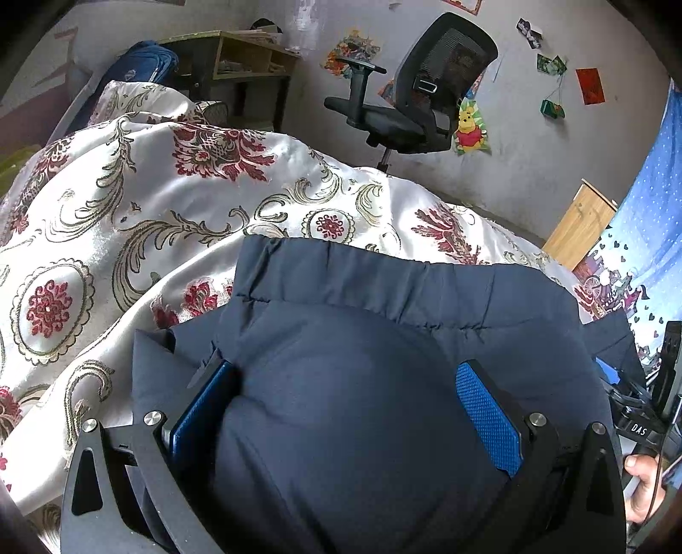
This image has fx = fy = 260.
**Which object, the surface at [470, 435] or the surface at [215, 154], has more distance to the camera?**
the surface at [215, 154]

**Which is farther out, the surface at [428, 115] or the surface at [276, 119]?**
the surface at [276, 119]

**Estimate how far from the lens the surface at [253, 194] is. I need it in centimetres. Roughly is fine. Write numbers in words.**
twenty-nine centimetres

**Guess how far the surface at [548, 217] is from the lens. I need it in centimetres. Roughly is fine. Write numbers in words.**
one hundred seventy-seven centimetres

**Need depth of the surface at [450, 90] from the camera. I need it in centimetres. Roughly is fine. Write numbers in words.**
seventy-two centimetres

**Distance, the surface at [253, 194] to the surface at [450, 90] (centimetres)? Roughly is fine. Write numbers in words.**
ninety-three centimetres

